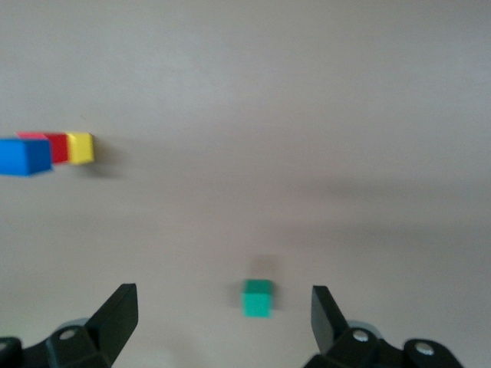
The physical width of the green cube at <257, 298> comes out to 5.3 centimeters.
